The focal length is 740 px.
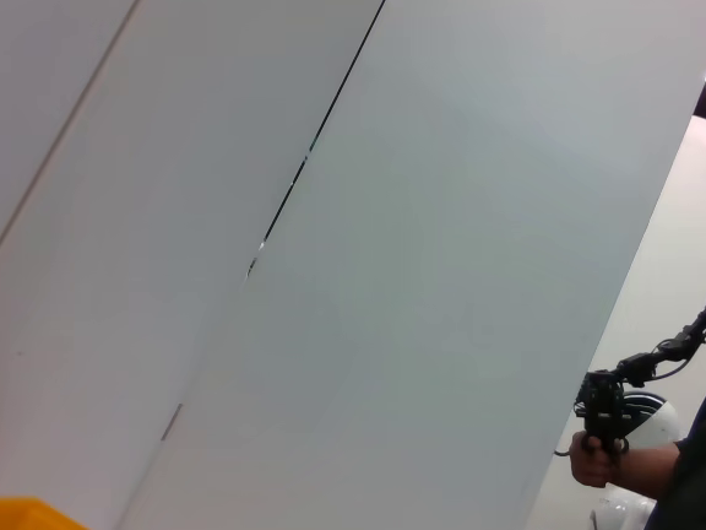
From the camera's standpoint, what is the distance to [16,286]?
0.500m

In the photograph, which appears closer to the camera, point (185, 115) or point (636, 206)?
point (185, 115)

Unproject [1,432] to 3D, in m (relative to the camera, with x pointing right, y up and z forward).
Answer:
(-0.256, -0.122, 0.549)

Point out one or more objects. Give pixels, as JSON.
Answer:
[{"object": "person", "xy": [695, 470]}]

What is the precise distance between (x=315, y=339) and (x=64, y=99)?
0.433 meters

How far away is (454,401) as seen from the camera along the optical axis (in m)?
0.818

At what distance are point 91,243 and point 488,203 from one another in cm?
47.1

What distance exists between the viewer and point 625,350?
3.047 m

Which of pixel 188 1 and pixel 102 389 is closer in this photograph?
pixel 188 1

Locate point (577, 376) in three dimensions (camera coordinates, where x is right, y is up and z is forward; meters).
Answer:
(0.248, -0.123, 0.824)

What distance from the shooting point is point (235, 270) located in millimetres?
824

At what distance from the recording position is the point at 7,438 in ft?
1.830

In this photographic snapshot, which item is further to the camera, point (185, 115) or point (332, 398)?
point (332, 398)

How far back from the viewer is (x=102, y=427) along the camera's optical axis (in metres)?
0.683

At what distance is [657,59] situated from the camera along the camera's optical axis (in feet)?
2.930

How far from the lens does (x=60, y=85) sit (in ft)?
1.530

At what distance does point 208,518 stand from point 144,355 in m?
0.215

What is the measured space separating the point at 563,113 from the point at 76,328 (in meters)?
0.596
